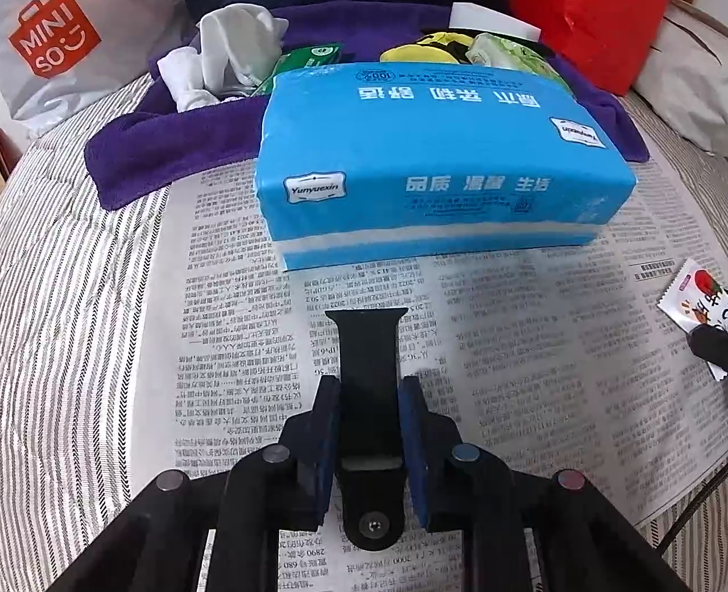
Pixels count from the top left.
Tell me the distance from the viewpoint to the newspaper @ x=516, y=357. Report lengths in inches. The distance from the camera to the newspaper @ x=516, y=357 is 5 inches.
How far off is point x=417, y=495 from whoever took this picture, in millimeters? The depth of point x=417, y=495 is 74 millimeters.
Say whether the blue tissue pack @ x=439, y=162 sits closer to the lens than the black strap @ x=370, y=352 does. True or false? true
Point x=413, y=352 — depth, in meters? In camera coordinates, point x=413, y=352 has a depth of 0.13 meters.
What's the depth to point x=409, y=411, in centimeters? In camera coordinates, point x=409, y=411 has a depth of 10 centimeters.
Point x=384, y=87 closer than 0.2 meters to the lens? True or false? true
